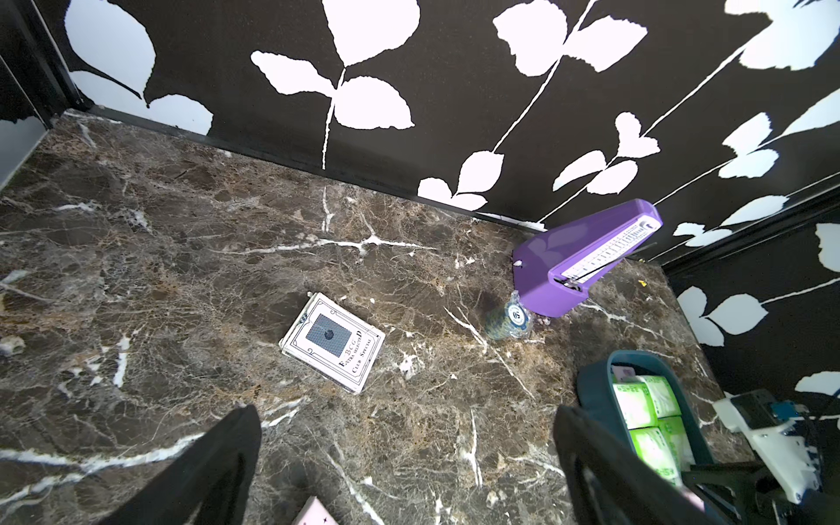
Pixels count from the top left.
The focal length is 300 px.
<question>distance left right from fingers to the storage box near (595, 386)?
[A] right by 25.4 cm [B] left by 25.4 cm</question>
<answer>A</answer>
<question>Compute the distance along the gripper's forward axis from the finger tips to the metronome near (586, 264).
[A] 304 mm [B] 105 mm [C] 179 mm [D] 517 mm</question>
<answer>A</answer>
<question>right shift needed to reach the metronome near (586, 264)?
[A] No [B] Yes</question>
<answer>B</answer>
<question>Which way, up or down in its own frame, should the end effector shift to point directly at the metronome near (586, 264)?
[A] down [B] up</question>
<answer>A</answer>
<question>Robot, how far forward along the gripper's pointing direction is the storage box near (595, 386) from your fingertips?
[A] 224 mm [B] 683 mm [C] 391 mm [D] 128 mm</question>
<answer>A</answer>
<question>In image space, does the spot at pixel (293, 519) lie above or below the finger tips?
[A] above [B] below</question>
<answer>B</answer>
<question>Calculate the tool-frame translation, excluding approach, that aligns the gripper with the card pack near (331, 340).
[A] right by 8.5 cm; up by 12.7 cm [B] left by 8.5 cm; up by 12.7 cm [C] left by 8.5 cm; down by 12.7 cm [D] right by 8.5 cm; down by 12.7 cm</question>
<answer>C</answer>
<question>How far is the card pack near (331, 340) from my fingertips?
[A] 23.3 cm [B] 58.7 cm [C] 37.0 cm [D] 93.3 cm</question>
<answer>A</answer>
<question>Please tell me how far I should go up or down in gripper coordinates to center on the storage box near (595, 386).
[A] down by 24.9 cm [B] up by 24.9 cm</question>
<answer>A</answer>
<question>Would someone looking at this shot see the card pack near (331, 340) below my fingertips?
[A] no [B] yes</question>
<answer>A</answer>
